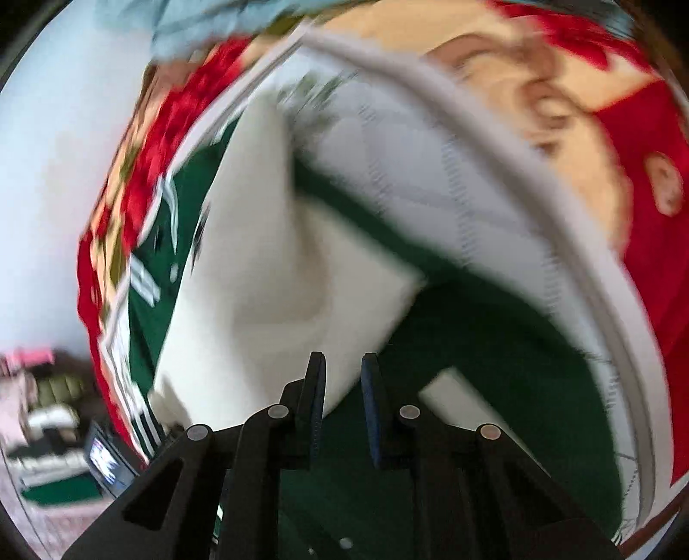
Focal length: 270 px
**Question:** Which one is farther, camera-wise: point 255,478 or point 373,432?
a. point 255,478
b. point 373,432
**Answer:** b.

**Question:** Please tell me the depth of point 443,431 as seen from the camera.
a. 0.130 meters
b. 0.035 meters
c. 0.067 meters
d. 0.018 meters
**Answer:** c.

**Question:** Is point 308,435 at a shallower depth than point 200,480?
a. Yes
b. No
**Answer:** b.

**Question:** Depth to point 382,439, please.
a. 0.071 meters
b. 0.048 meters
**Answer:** a.

